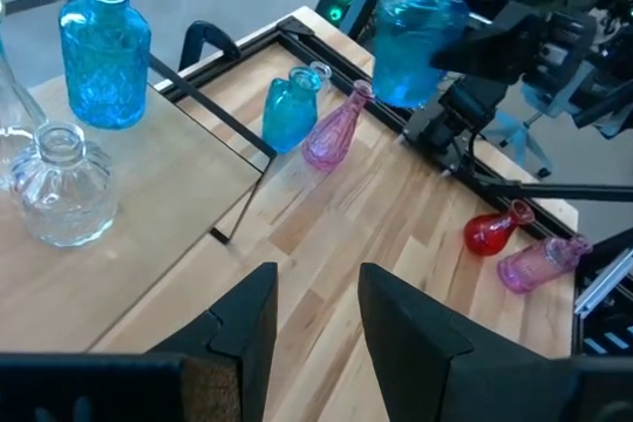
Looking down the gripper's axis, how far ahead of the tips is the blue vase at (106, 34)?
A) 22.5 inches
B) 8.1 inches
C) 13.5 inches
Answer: B) 8.1 inches
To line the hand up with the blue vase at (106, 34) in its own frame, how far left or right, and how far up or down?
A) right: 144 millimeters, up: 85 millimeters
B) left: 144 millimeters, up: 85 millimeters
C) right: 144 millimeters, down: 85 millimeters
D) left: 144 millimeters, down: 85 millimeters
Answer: B) left: 144 millimeters, up: 85 millimeters
